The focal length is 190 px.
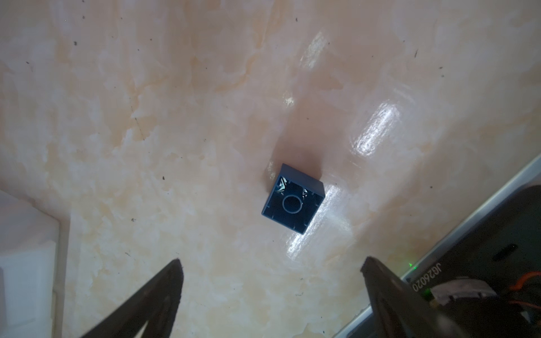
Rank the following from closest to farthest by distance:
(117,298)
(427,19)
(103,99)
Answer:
(427,19) → (103,99) → (117,298)

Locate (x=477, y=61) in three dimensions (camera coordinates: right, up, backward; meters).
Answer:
(0.112, 0.051, -0.103)

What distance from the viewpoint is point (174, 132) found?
0.146 meters

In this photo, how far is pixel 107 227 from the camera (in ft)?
0.624

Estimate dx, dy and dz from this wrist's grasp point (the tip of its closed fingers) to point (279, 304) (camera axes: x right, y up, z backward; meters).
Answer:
(0.008, -0.081, -0.092)

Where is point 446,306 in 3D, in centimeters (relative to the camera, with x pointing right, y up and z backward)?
(11.4, -8.9, -12.4)

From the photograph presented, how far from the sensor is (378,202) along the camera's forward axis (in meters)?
0.137

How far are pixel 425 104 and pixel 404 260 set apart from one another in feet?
0.366

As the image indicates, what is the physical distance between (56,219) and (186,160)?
0.568 ft

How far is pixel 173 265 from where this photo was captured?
8.7 cm

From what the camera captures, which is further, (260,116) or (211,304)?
(211,304)

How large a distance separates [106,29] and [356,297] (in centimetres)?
27.6

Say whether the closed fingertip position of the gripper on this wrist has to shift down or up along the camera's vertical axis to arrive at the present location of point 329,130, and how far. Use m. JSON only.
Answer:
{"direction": "up", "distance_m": 0.070}

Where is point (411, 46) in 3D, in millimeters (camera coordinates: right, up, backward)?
(78, 61, -106)

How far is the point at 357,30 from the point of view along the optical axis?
10.8 centimetres

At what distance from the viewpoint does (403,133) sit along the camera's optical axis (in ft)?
0.395

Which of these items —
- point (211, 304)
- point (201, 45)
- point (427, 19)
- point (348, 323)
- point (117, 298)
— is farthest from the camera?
point (117, 298)

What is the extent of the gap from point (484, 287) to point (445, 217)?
0.149ft

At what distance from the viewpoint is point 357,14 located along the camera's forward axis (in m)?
0.105

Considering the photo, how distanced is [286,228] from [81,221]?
211mm

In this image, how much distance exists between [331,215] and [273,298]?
10.4cm

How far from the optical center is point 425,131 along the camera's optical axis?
0.388 feet

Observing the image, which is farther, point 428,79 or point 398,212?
point 398,212

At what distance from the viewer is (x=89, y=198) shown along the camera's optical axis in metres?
0.181

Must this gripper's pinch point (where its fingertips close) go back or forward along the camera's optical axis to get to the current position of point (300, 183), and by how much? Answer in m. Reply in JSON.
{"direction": "forward", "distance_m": 0.025}

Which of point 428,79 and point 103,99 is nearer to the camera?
point 428,79

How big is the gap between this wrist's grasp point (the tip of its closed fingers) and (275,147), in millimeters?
74
